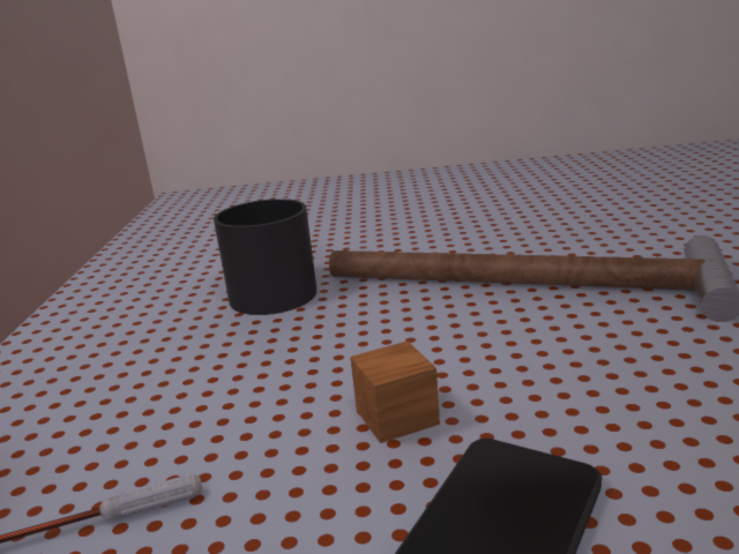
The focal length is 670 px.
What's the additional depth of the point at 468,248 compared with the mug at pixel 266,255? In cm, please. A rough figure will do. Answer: 12 cm.
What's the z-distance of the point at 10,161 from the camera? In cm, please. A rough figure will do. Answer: 240 cm.
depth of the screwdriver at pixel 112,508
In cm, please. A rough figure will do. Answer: 34 cm.
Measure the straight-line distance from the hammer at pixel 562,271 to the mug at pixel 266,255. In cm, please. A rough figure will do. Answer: 24 cm.
